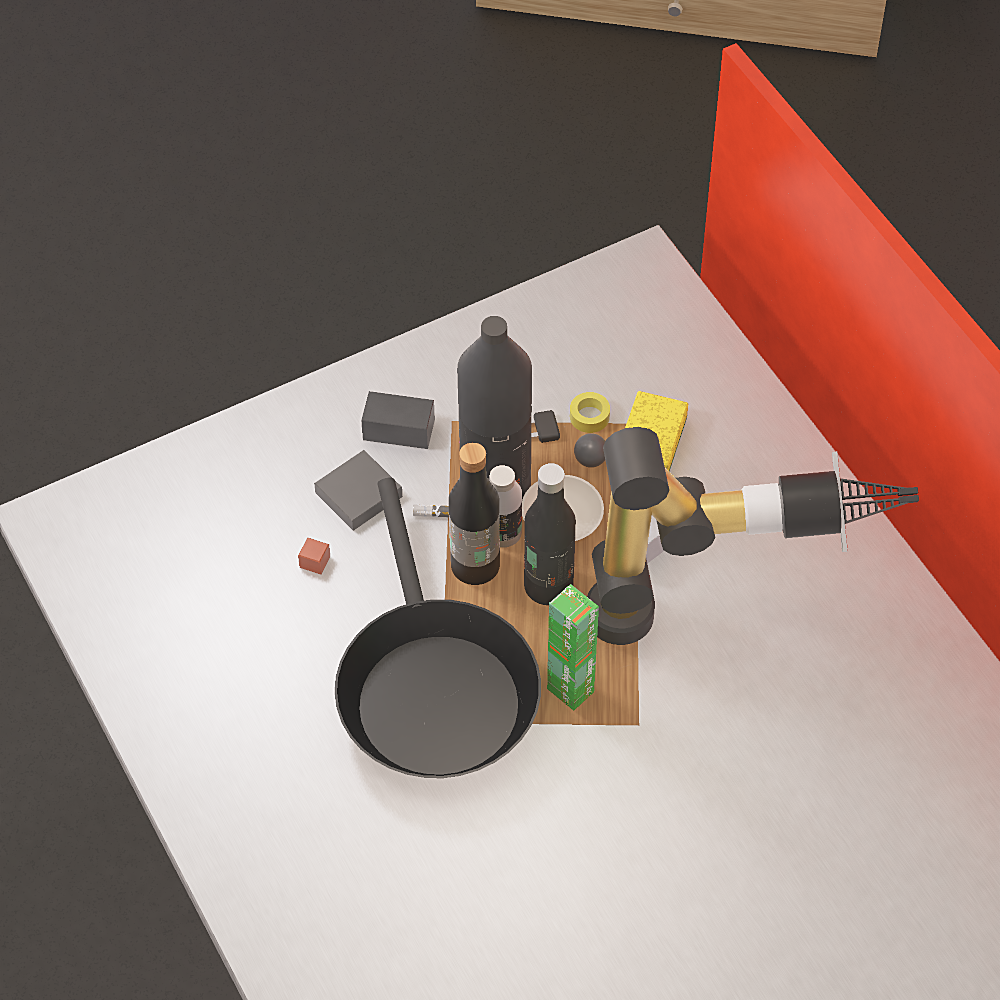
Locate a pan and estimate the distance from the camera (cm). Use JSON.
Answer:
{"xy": [435, 677], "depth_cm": 279.8}

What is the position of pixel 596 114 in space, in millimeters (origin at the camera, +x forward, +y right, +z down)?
(4440, 181, -723)

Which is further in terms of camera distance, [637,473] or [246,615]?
[246,615]

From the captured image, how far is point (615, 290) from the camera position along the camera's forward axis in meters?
3.143

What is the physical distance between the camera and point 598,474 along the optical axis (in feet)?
9.747

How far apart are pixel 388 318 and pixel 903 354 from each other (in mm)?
1439

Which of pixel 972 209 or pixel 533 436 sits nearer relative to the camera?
pixel 533 436

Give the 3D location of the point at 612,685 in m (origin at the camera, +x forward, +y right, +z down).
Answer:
(2.796, 0.133, 0.219)

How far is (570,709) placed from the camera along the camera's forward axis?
2.777 metres

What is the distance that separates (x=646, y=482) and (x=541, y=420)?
459mm

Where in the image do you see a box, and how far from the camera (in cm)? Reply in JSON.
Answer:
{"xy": [354, 489], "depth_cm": 293.2}

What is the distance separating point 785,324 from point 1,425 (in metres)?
1.500

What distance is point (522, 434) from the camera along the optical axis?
283.1cm

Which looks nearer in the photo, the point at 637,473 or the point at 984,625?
the point at 637,473

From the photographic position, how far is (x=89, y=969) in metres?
3.461

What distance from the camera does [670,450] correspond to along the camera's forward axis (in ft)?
9.692

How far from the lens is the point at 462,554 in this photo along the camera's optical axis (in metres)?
2.829

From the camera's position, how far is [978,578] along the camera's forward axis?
9.749ft

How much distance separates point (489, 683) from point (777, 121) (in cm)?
79.4
